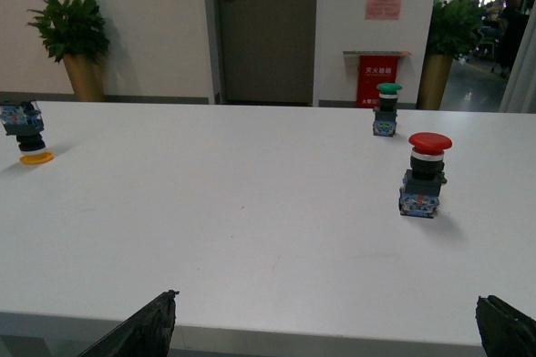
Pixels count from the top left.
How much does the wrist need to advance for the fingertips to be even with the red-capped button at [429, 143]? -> 25 cm.
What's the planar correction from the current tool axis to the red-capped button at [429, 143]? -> Move 12 cm to the right and 3 cm down.
